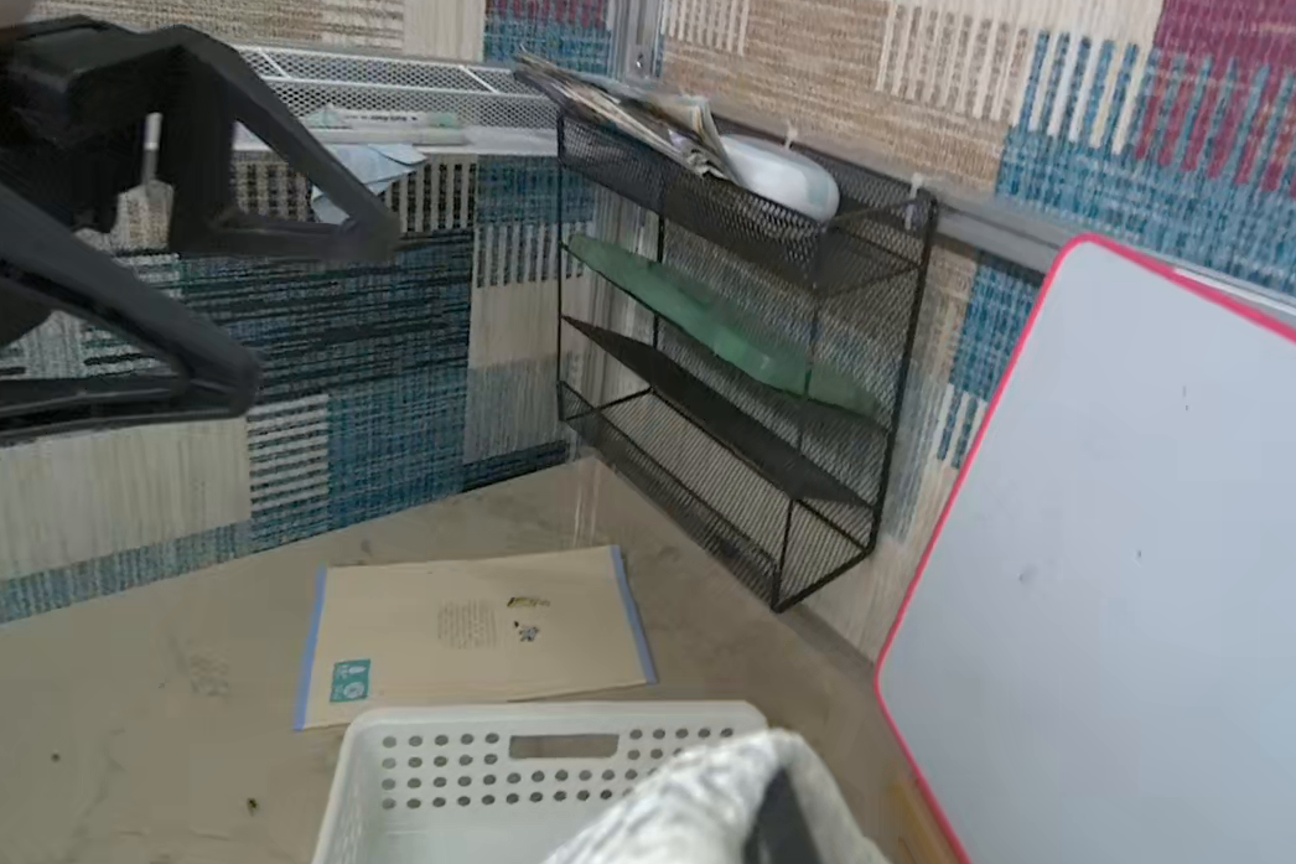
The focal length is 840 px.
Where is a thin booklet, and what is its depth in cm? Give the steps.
Pixel: (476, 637)
Opposite edges: (310, 650), (633, 606)
Size in the image = sqrt((633 - 310)^2 + (650 - 606)^2) = 326 px
Real size: about 25.7 cm
Distance from the camera = focal length * real size / size in the image = 840 * 25.7 / 326 = 66.2 cm
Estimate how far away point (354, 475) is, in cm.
84.1
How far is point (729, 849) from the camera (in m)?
0.08
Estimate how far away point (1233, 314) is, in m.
0.42
